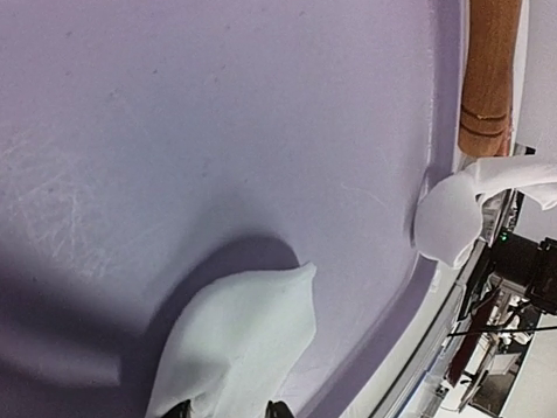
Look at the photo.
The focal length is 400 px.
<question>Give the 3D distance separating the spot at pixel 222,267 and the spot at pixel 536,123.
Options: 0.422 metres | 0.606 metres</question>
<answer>0.606 metres</answer>
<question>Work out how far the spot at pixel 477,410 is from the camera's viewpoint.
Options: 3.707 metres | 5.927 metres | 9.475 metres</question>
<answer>3.707 metres</answer>
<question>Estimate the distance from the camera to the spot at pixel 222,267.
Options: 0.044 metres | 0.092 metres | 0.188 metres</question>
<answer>0.092 metres</answer>
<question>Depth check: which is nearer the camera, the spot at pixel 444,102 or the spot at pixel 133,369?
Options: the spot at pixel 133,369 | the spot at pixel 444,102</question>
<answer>the spot at pixel 133,369</answer>
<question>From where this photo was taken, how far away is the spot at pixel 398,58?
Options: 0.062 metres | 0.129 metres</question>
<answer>0.129 metres</answer>
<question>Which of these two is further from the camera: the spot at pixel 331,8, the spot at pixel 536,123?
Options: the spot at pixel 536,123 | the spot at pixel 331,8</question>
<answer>the spot at pixel 536,123</answer>
